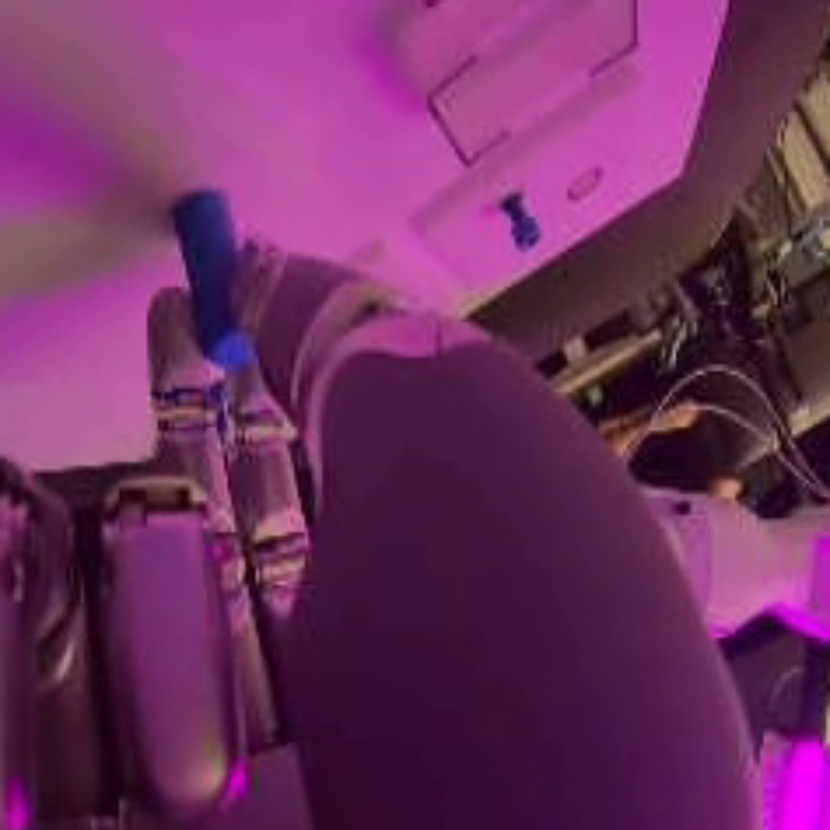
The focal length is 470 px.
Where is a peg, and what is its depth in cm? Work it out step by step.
Location: (208, 271)
Edge pixels: (196, 191), (234, 372)
Size in pixels = √((234 - 196)² + (372 - 191)²) = 185 px
True size ≈ 4.6 cm
Depth = focal length · true size / size in pixels = 470 · 4.6 / 185 = 11.7 cm
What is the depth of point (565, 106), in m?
0.162
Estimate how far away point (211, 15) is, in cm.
8.6
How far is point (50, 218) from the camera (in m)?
0.111
